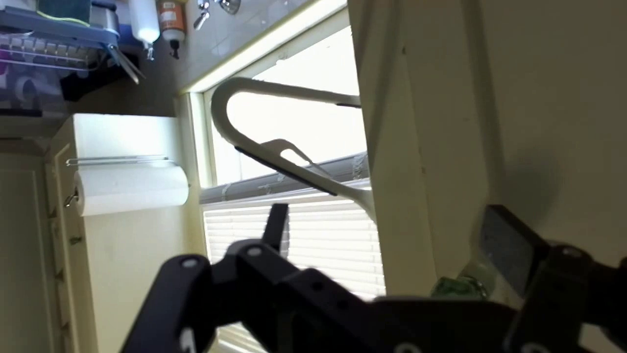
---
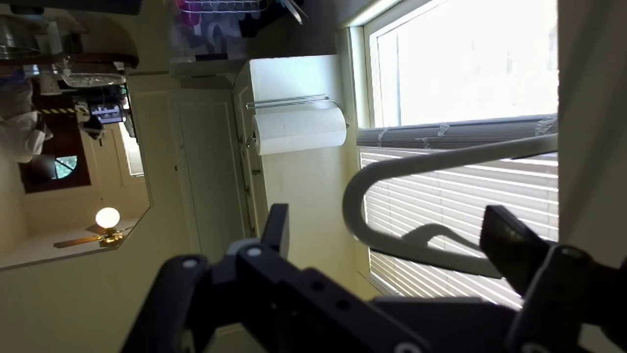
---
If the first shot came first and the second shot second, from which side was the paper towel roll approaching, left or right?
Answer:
left
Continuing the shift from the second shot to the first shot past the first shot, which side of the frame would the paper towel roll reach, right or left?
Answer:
left
